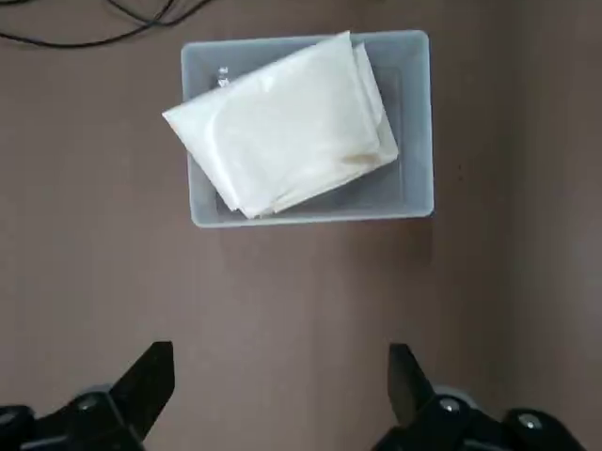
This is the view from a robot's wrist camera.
how much to nudge the hand left or right for the folded cream cloth at (282, 128)
Best guess: 2.3cm left.
How far must I push the gripper forward so the fingertips line up with the folded cream cloth at (282, 128)?
Still 33.8cm.
